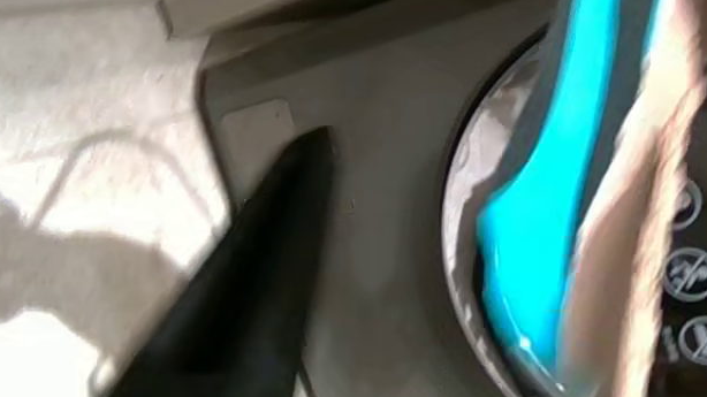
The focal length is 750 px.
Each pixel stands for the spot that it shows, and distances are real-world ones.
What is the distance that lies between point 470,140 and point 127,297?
41.6 cm

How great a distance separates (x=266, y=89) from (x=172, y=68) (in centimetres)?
14.5

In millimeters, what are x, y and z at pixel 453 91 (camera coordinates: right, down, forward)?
(101, -109, 752)

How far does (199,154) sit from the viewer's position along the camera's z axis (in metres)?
0.98

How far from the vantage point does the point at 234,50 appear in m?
0.94

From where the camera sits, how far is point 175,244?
3.050 feet

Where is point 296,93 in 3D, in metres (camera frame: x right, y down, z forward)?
(-0.064, -0.120, 0.873)

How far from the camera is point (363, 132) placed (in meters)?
0.84

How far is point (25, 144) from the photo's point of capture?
81.4 cm

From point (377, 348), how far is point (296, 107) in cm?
31.0

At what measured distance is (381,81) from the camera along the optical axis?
80.0 centimetres

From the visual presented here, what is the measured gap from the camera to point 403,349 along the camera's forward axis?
91.3 cm

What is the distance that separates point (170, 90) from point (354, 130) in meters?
0.26

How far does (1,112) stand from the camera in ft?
2.63

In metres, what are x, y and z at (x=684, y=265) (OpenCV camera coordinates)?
(0.300, 0.061, 0.649)

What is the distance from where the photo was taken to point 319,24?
845 mm

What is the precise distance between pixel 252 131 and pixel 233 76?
0.229 feet

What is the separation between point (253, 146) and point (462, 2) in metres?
0.34
